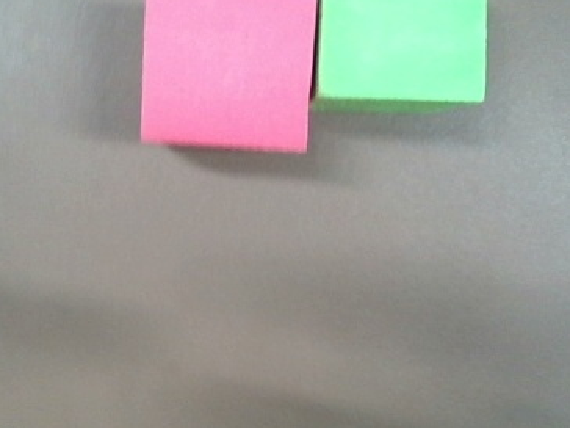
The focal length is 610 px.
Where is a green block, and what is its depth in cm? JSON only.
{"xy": [403, 14], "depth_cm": 21.6}
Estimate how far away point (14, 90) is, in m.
0.270
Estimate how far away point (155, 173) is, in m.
0.278
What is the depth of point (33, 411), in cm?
29.1
